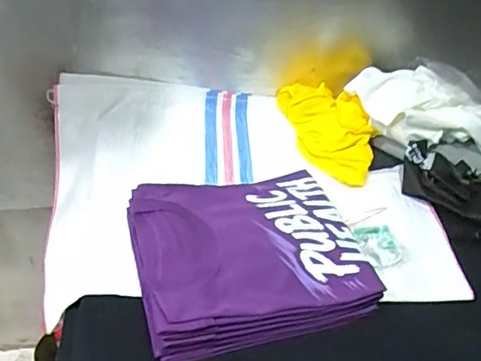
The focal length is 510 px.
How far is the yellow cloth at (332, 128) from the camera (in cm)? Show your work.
Edge pixels: (308, 85), (357, 186)
True size ≈ 23.4 cm
Apparent size = sqrt((357 - 308)^2 + (186 - 85)^2) = 112 px
Depth = focal length * true size / apparent size = 510 * 23.4 / 112 = 106.6 cm
